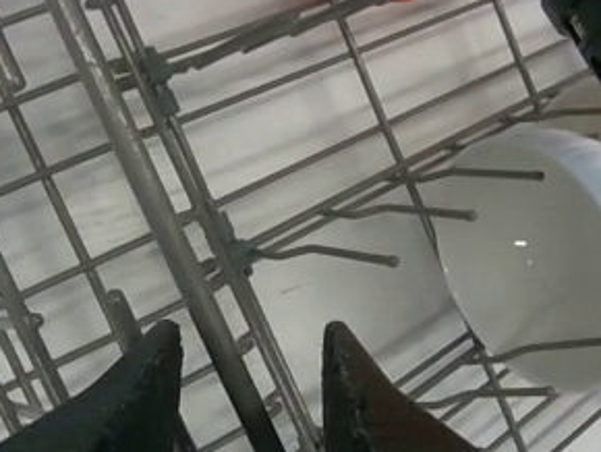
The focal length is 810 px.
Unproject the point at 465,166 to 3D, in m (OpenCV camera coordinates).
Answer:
(0.075, -0.027, 0.372)

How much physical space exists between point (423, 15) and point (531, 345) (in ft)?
0.666

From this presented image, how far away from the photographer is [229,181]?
0.389m

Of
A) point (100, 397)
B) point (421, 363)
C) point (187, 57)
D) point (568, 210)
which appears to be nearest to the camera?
point (100, 397)

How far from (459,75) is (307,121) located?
0.361 ft

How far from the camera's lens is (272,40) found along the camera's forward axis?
39.5 centimetres

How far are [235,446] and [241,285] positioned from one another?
0.074m

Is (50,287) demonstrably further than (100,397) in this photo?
Yes

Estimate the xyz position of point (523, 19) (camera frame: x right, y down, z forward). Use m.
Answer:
(0.138, -0.128, 0.504)

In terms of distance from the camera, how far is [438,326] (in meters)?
0.438

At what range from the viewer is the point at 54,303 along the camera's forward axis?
1.100 feet

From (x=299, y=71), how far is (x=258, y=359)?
148mm

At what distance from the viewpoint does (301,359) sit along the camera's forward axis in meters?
0.393

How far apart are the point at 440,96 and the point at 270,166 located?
4.68 inches

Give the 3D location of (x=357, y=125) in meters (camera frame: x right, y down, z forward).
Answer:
(0.030, -0.053, 0.432)

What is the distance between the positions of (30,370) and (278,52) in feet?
0.651

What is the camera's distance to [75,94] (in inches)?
13.96

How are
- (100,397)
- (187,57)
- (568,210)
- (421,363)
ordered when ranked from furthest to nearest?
(421,363), (187,57), (568,210), (100,397)

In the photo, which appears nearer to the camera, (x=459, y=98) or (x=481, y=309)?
(x=481, y=309)

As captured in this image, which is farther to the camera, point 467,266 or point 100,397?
point 467,266

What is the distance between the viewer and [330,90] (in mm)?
427

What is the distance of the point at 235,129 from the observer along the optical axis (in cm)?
39.5

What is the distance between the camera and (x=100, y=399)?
112 mm
